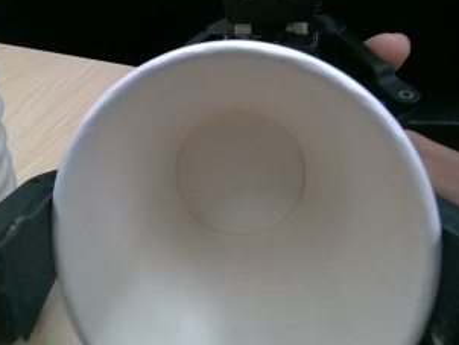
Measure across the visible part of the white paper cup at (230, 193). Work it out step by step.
Actual size ≈ 7.9 cm
Edge pixels: (53, 193), (432, 193)
Size in the image = 432 − 53 = 379 px
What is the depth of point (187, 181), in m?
0.12
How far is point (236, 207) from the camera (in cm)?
11.7
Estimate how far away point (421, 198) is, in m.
0.06
